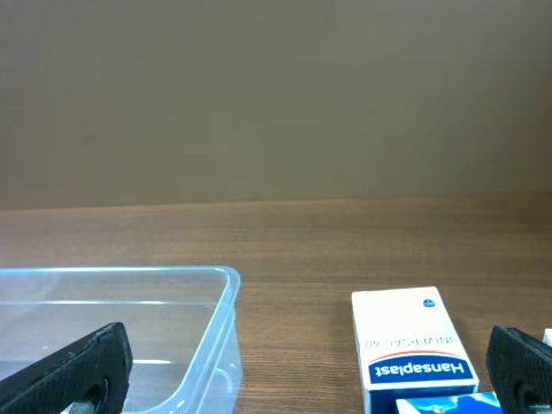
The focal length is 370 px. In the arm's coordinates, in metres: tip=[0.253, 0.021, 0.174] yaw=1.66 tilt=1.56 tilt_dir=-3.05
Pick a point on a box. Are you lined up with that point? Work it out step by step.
Box: at (412, 358)
Spot straight below the gripper: below the picture
Error right in the picture ~ 0.060 m
Error up in the picture ~ 0.133 m
Picture right, in the arm's axes = (cos(yaw), sin(yaw)) = (cos(1.66), sin(1.66)) = (-0.089, 0.996)
Picture up, in the arm's axes = (-sin(yaw), cos(yaw)) = (-0.996, -0.089)
Move = error right * picture right + error up * picture up = 0.060 * (-0.089, 0.996) + 0.133 * (-0.996, -0.089) = (-0.138, 0.048) m
Target = tip + move = (0.253, 0.021) + (-0.138, 0.048) = (0.115, 0.069) m
Distance to move = sqrt((-0.138)**2 + 0.048**2) = 0.146 m
Lined up (within 0.02 m)? 0.146 >= 0.02, so no
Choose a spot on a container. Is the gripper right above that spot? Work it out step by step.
Container: at (27, 309)
Spot straight below the gripper: below the picture
Error right in the picture ~ -0.261 m
Error up in the picture ~ 0.177 m
Picture right, in the arm's axes = (cos(yaw), sin(yaw)) = (cos(1.66), sin(1.66)) = (-0.089, 0.996)
Picture up, in the arm's axes = (-sin(yaw), cos(yaw)) = (-0.996, -0.089)
Move = error right * picture right + error up * picture up = -0.261 * (-0.089, 0.996) + 0.177 * (-0.996, -0.089) = (-0.153, -0.276) m
Target = tip + move = (0.253, 0.021) + (-0.153, -0.276) = (0.100, -0.255) m
Distance to move = sqrt((-0.153)**2 + (-0.276)**2) = 0.316 m
Lined up (within 0.02 m)? 0.316 >= 0.02, so no
